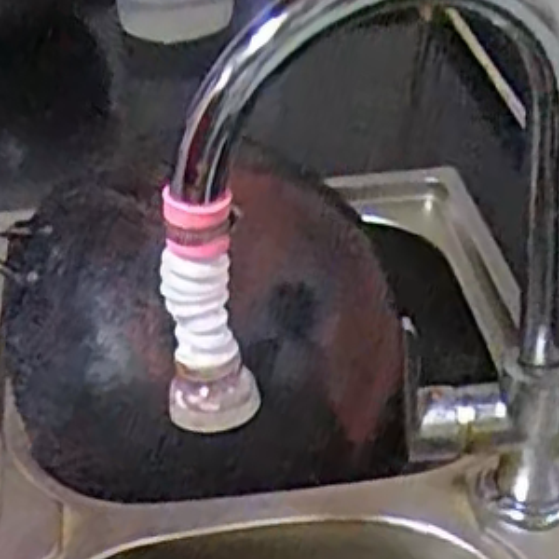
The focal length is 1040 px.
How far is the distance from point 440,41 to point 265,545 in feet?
2.221

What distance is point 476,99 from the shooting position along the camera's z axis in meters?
1.179

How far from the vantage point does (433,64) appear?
3.944 feet

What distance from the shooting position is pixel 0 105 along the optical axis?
126.2cm

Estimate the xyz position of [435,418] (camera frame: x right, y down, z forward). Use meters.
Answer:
(0.092, 0.082, 0.618)

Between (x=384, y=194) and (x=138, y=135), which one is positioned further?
(x=138, y=135)

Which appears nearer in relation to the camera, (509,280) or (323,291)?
(323,291)

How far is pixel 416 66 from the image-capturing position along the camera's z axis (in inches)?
48.11

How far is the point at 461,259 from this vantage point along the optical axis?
34.76 inches

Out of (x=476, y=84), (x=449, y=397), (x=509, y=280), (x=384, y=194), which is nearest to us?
(x=449, y=397)

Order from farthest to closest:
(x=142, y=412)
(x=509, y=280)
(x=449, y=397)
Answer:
(x=509, y=280) > (x=142, y=412) > (x=449, y=397)

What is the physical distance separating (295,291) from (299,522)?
168 mm

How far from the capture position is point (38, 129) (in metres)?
1.256

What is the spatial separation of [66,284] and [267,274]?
14.3 cm

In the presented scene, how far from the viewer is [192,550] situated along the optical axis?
676 millimetres

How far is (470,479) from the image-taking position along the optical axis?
0.672m

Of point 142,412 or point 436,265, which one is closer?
point 142,412

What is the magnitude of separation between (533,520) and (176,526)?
0.224 meters

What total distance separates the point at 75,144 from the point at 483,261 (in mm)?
584

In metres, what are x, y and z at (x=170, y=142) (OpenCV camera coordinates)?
(-0.130, -0.164, 1.245)

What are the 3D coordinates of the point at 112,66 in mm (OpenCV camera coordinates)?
(-199, -254, 1241)

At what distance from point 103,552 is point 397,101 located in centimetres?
78.9

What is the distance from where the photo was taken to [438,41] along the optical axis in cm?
115.9
